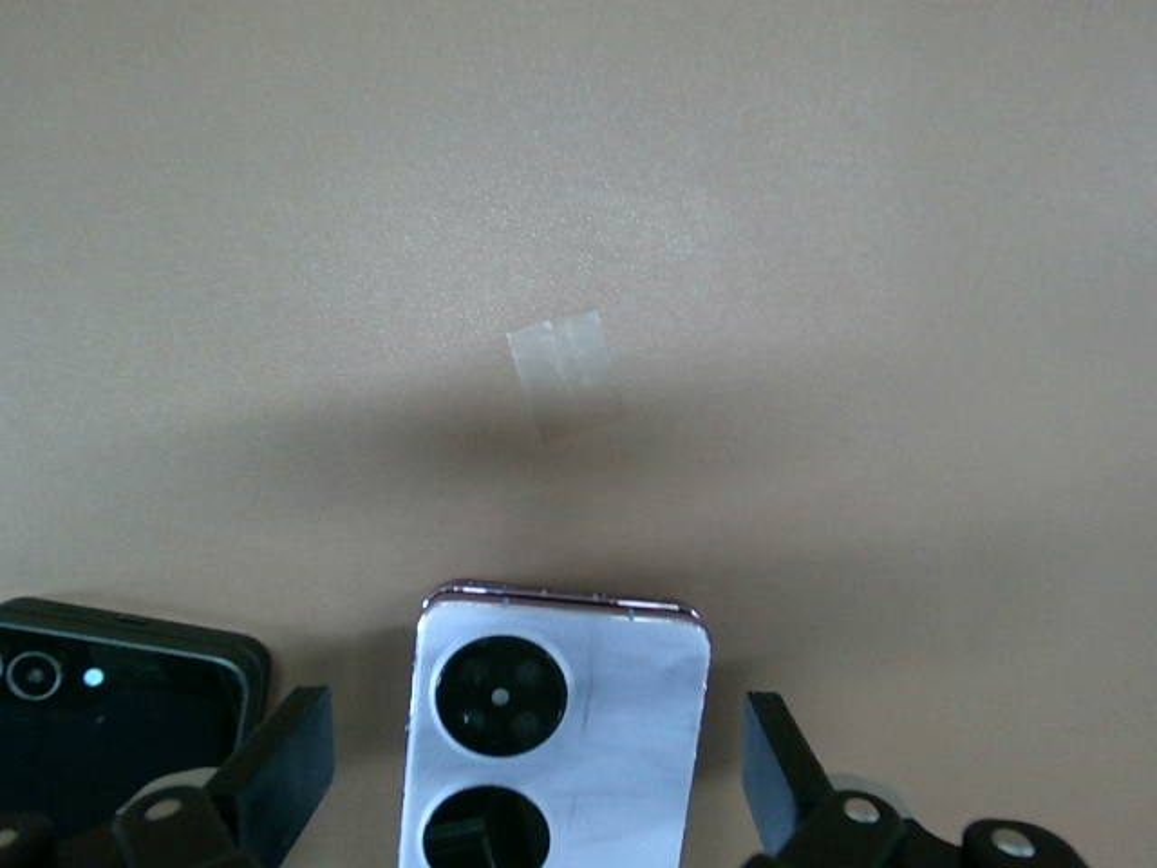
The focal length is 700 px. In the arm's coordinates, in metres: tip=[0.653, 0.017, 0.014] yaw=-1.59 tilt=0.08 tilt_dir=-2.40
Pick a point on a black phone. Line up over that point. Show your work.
Black phone: pixel (118, 700)
Spot straight below the gripper: (540, 685)
Error right in the image ≈ -0.103 m
Error up in the image ≈ 0.001 m
Image right, in the arm's axes = (cos(yaw), sin(yaw)) = (cos(-1.59), sin(-1.59)) = (-0.019, -1.000)
Image up, in the arm's axes = (-sin(yaw), cos(yaw)) = (1.000, -0.019)
Move = error right * image right + error up * image up = -0.103 * (-0.019, -1.000) + 0.001 * (1.000, -0.019) = (0.003, 0.103) m
New position = tip + move = (0.653, 0.017) + (0.003, 0.103) = (0.656, 0.120) m
Distance to move = sqrt(0.003^2 + 0.103^2) = 0.103 m
Lined up to begin with (within 0.02 m)? 0.103 >= 0.02, so no
